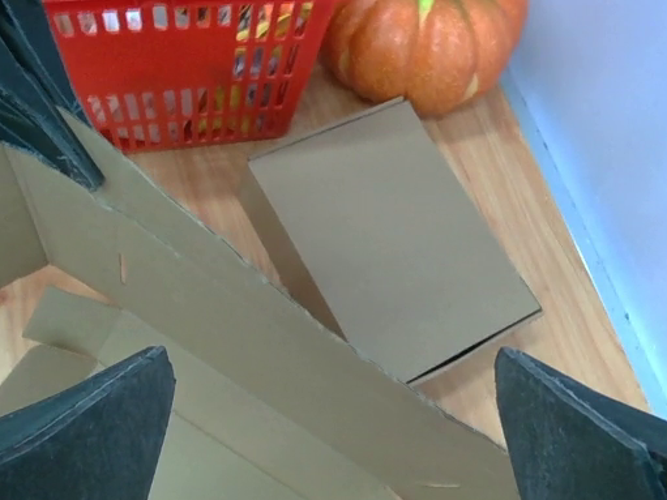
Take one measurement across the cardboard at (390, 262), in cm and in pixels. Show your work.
Real span ≈ 25.9 cm
Edges: (308, 135), (456, 362)
Span in pixels = √((456 - 308)² + (362 - 135)²) = 271 px
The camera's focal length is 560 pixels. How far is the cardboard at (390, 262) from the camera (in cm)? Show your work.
Distance from the camera = focal length · real span / span in pixels = 560 · 25.9 / 271 = 53.5 cm
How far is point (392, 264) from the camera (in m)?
0.516
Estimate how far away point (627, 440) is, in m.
0.082
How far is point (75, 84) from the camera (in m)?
0.444
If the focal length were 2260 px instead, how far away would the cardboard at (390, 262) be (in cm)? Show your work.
Distance from the camera = focal length · real span / span in pixels = 2260 · 25.9 / 271 = 216.0 cm
